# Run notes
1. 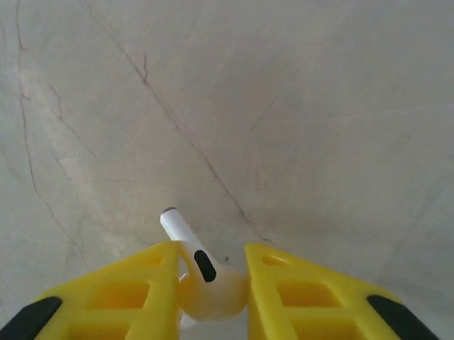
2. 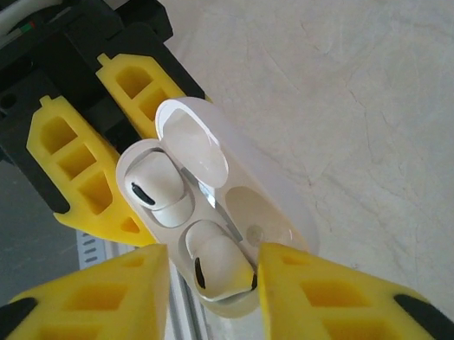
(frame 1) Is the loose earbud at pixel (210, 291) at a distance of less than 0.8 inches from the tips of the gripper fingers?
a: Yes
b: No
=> a
